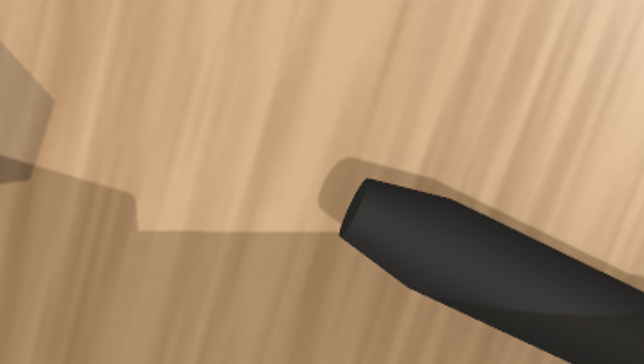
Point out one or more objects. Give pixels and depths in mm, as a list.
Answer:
- plug (568, 309): 108 mm

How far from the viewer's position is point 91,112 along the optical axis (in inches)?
4.42

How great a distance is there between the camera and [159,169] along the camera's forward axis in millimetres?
114

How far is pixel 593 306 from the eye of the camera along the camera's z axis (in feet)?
0.36

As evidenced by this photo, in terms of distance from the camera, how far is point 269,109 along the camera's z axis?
11.2 cm
